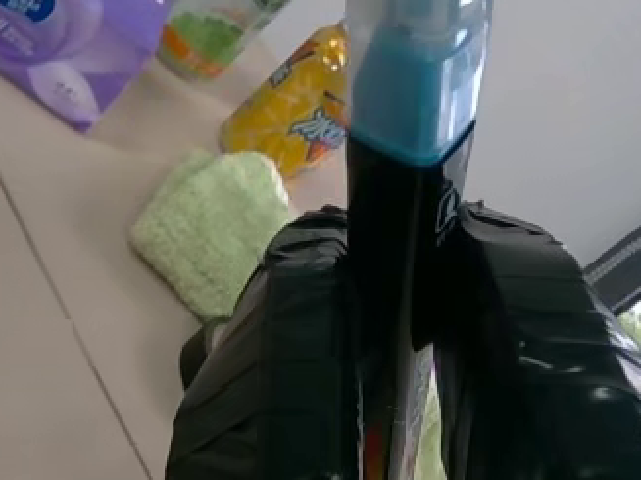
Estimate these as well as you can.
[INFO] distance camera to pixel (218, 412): 2.5 inches
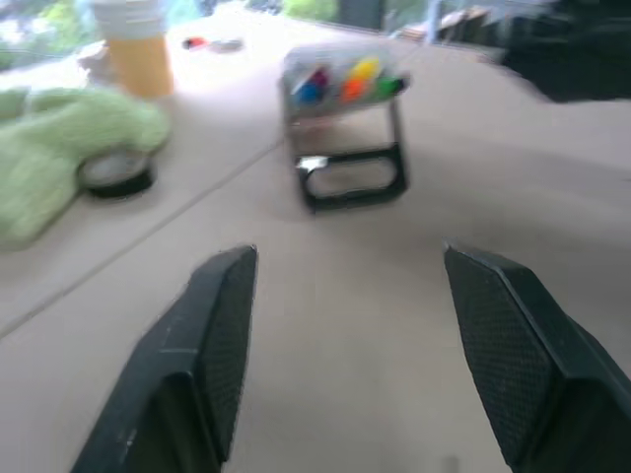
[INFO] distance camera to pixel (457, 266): 3.8 inches
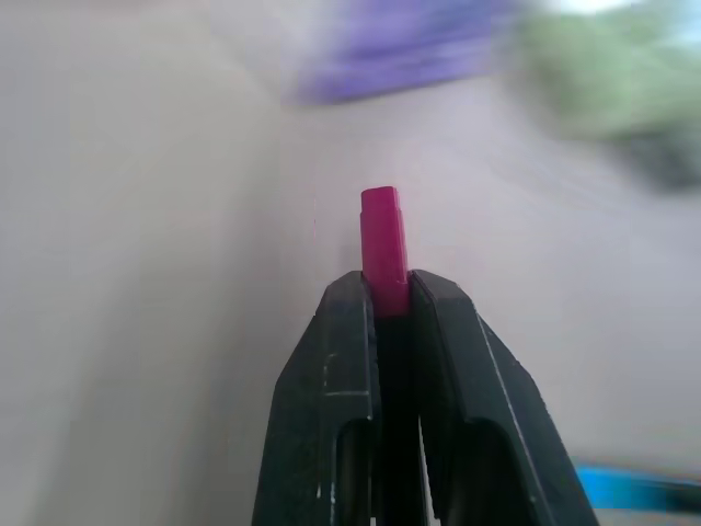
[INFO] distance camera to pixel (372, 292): 3.3 inches
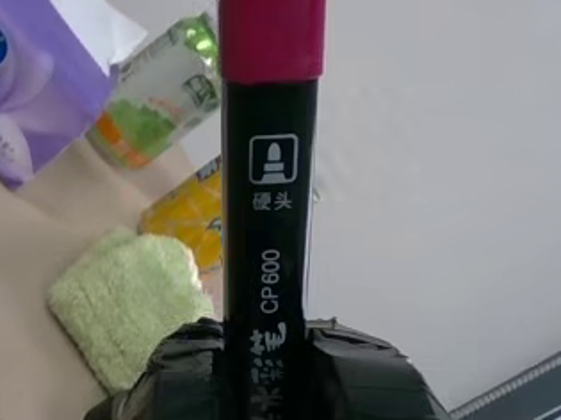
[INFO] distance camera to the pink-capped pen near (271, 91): 3.0 inches
